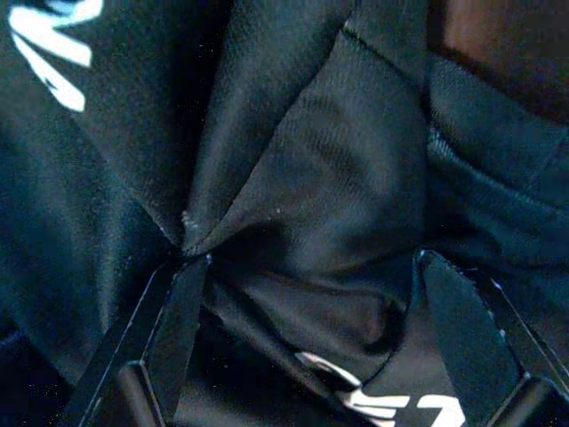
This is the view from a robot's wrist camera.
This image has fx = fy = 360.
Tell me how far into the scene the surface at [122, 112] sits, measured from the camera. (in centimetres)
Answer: Close to 6.1 cm.
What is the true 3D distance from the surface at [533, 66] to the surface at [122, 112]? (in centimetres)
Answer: About 8.0 cm, straight-line.
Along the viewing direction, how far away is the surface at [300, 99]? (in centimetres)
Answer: The camera is 7.4 cm from the surface at [300, 99].
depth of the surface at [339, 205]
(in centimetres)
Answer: 8.8 cm from the camera.
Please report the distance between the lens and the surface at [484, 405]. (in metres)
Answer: 0.072 m or so.
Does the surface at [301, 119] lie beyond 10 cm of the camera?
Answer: No.
